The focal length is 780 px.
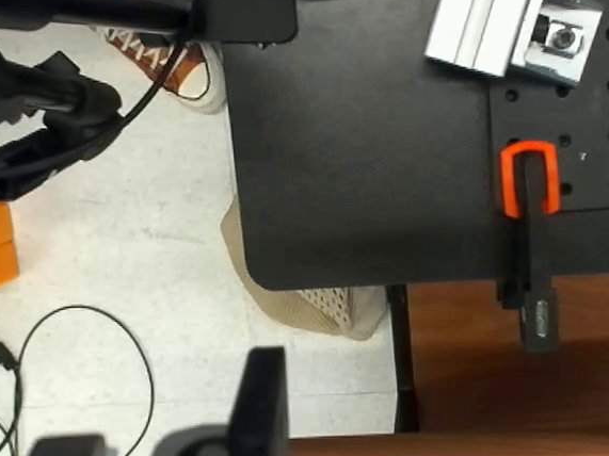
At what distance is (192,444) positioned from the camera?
0.375 ft

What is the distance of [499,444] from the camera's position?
42.7 centimetres

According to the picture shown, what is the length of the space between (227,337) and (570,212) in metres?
0.964

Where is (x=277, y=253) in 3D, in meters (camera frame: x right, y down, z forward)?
(-0.015, 0.015, 0.460)

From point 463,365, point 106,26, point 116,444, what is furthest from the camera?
point 116,444

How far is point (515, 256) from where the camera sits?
427 millimetres

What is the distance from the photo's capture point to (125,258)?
1.343 metres

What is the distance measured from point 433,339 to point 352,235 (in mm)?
730

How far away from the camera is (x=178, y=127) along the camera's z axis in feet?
4.248

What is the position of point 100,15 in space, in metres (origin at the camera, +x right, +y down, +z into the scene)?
(-0.084, -0.088, 0.344)

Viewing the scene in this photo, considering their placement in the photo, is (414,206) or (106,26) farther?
(414,206)

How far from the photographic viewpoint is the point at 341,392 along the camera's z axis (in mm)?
1285

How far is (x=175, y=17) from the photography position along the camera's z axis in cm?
43.6

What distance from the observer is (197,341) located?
4.382 feet

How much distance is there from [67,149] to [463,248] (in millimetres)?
220

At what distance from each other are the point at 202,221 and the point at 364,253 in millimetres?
880

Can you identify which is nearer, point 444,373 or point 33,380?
point 444,373

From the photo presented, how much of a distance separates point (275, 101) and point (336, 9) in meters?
0.060

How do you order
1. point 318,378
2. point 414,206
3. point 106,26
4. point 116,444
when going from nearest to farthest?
point 106,26 < point 414,206 < point 318,378 < point 116,444

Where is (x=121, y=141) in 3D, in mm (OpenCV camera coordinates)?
(-295, -139, 1318)

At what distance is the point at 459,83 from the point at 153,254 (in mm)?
974

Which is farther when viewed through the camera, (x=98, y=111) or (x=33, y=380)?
(x=33, y=380)

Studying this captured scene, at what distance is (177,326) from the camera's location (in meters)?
1.340
